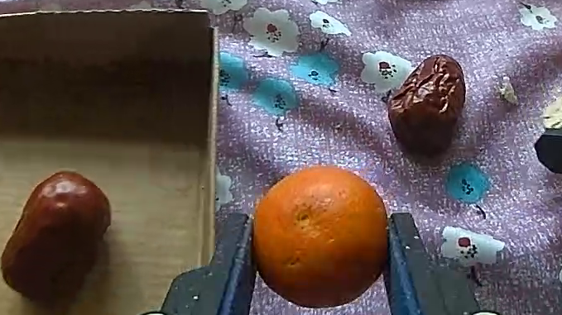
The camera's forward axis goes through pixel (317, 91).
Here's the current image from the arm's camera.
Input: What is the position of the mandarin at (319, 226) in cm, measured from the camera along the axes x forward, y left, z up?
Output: (11.0, 0.0, -2.9)
